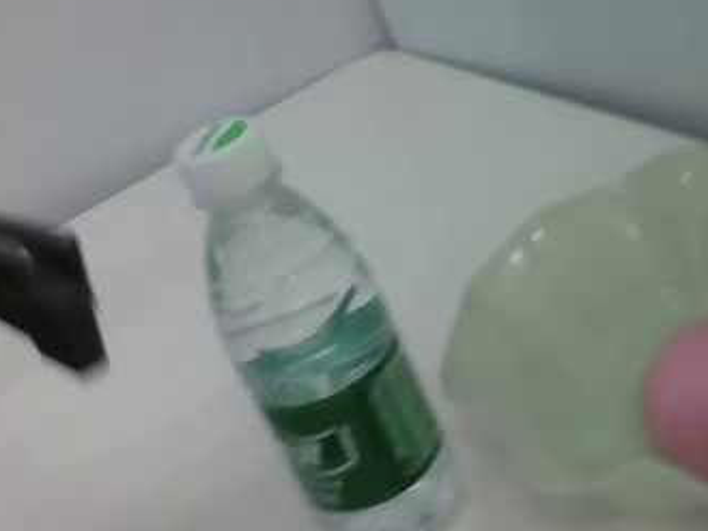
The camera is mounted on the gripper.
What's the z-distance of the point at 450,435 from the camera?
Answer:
The camera is 55.9 centimeters from the point at 450,435.
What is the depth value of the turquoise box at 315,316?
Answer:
No turquoise box in view, so I can't say.
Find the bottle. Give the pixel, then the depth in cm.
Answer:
323,377, 46.6 centimeters
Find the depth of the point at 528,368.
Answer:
Maybe 52.1 centimeters.
